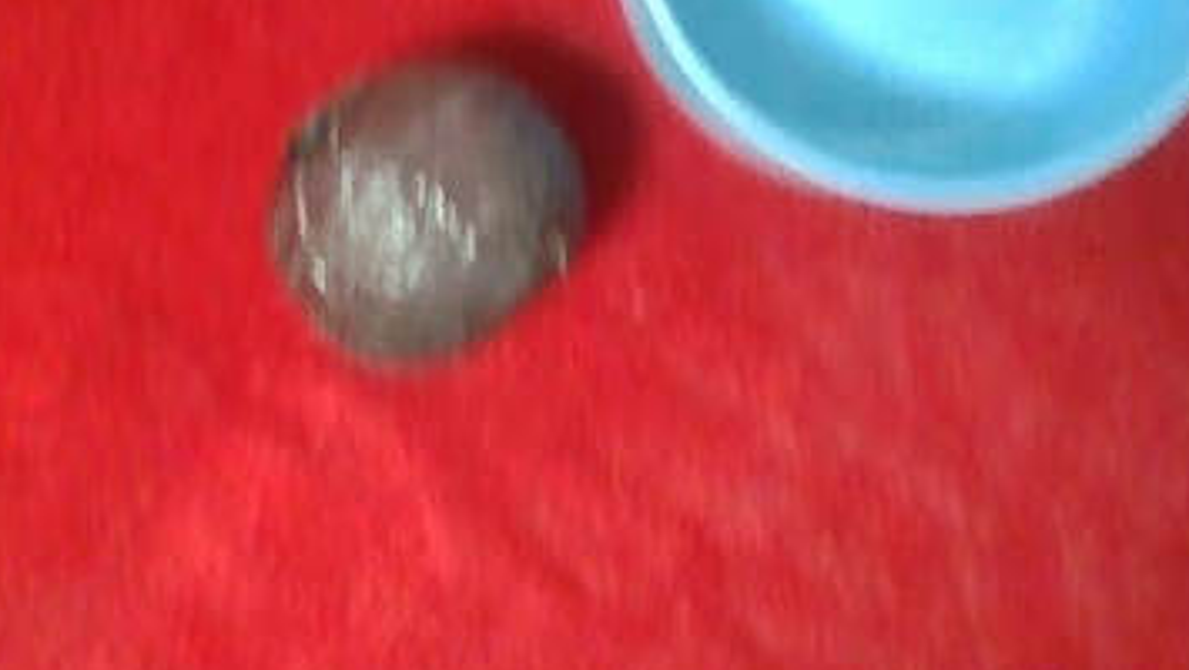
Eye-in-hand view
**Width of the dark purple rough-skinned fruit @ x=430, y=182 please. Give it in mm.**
about 57 millimetres

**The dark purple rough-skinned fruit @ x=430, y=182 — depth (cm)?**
about 35.7 centimetres

